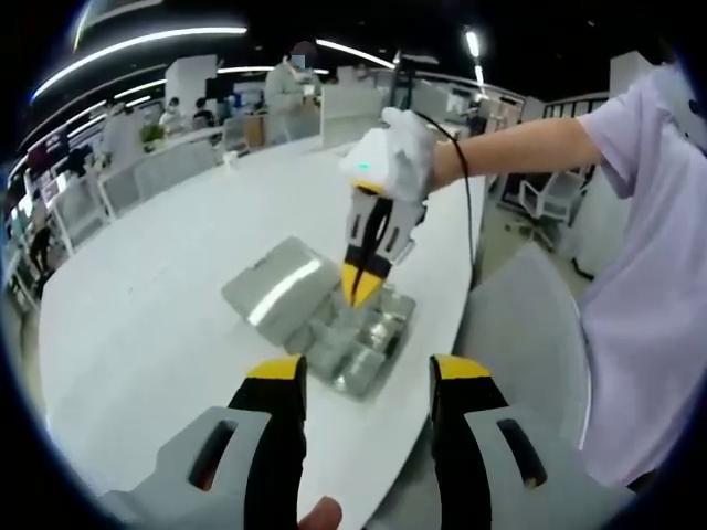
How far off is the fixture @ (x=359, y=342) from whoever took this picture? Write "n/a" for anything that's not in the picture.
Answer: 0.281 m
